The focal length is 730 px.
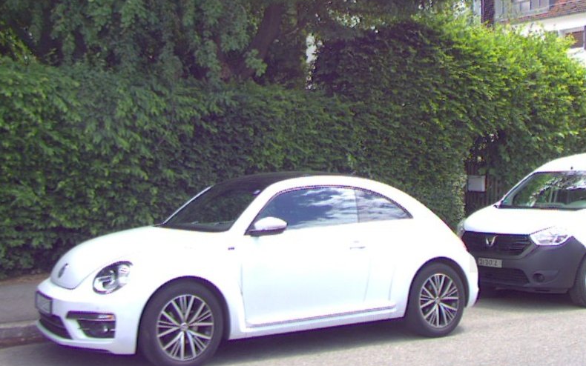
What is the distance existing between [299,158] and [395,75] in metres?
2.30

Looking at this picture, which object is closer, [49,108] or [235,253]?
[235,253]

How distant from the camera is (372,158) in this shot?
11793 mm

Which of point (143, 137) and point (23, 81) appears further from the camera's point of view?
point (143, 137)

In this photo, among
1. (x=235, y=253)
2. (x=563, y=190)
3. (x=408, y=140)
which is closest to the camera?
(x=235, y=253)

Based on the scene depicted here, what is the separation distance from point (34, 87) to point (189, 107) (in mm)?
2029

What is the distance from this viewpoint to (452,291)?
23.0ft

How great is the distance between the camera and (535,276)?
8.48m

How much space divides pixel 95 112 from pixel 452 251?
14.9 feet

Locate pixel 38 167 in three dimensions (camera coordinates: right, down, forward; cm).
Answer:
(-305, -18, 854)

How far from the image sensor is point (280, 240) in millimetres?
6050

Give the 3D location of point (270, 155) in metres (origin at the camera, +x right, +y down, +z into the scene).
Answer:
(-0.33, -0.39, 10.32)

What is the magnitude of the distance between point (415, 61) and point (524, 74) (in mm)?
2719

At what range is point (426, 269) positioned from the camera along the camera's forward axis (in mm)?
6878

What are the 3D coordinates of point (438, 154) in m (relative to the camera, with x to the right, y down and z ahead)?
(2.47, -0.48, 12.72)

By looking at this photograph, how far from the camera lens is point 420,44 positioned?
1217 centimetres

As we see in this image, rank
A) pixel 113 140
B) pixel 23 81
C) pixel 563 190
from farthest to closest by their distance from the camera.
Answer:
1. pixel 563 190
2. pixel 113 140
3. pixel 23 81

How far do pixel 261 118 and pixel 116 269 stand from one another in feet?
15.7

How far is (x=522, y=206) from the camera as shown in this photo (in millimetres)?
9058

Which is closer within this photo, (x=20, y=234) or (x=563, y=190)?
(x=20, y=234)

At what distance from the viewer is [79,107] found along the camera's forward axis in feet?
28.5

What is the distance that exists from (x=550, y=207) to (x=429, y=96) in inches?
150

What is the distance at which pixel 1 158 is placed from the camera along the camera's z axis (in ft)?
27.0
